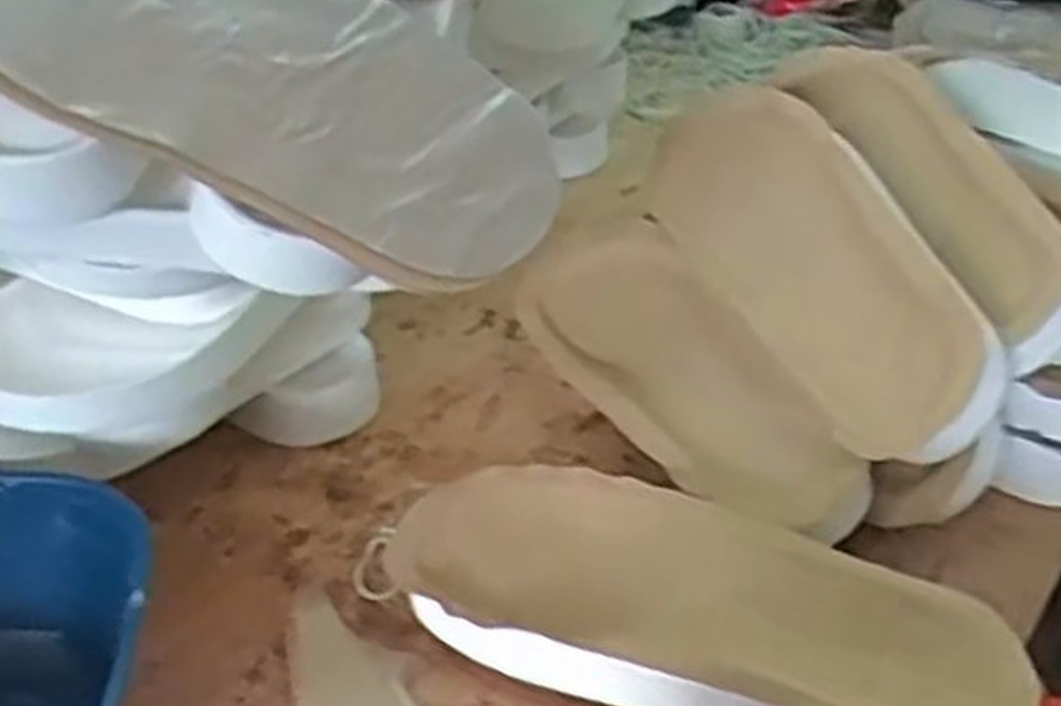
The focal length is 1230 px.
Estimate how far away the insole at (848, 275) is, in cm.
57.8
